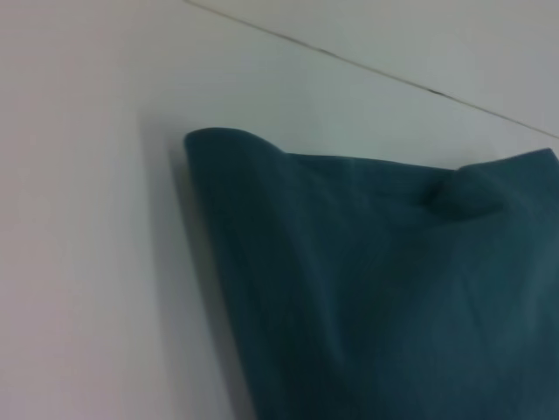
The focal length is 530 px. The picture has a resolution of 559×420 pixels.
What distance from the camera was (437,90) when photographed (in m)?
0.40

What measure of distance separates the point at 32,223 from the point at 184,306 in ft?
0.20

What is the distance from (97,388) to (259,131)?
0.14 metres

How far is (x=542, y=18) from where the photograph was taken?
64.5cm

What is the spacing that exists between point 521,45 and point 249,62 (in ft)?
1.28

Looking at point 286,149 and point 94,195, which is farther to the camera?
point 286,149

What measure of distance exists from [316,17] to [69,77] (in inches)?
7.28

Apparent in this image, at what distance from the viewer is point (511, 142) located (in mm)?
435

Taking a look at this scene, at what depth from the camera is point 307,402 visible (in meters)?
0.19

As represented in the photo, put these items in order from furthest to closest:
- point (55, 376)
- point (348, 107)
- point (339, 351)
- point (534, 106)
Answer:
point (534, 106)
point (348, 107)
point (339, 351)
point (55, 376)

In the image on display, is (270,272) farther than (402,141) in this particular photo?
No

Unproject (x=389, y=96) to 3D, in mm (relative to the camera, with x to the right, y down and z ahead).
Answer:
(77, -78, 356)

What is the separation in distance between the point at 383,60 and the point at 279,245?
21.6 centimetres

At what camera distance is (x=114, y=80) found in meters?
0.23

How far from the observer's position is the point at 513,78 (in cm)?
50.0

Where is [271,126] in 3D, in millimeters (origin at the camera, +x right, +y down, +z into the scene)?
(-1, -45, 274)

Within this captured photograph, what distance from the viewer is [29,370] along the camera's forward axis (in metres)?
0.16

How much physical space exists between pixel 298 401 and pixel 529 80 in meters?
0.46

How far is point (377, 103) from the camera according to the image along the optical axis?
1.126 feet

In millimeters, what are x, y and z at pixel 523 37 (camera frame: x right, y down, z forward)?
(266, -187, 572)

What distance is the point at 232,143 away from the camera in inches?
8.70

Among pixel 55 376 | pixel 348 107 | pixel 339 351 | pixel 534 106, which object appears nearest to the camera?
pixel 55 376
